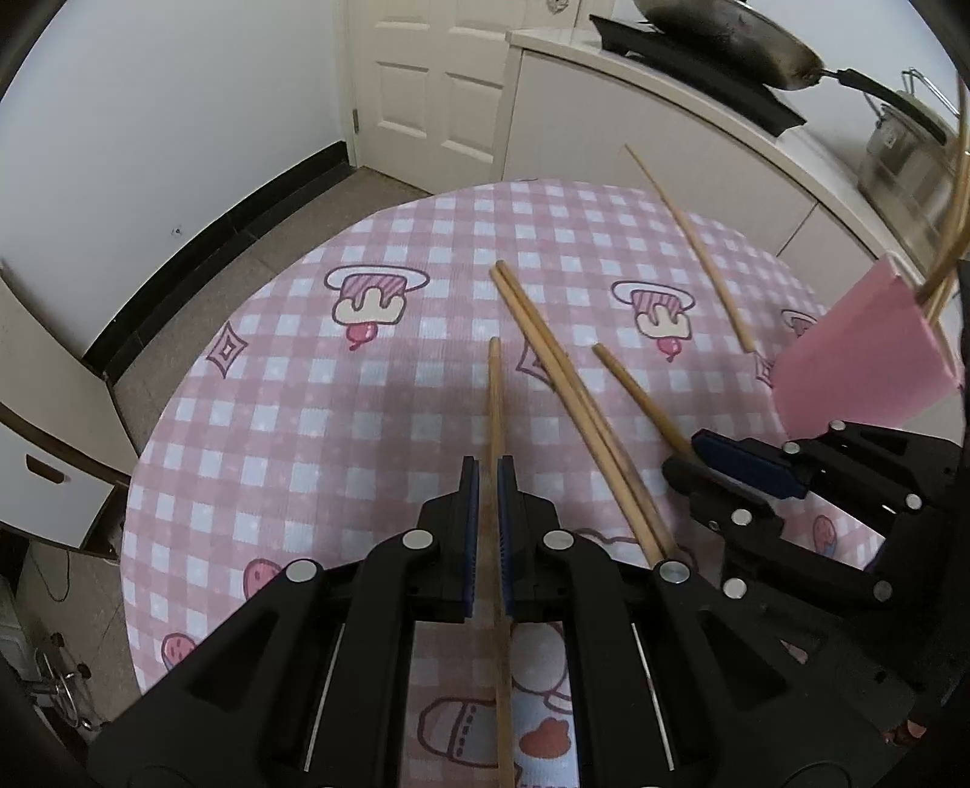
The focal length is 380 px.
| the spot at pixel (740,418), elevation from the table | 0.0 centimeters |
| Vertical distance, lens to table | 14.0 centimeters |
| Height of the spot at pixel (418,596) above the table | 6.0 centimeters |
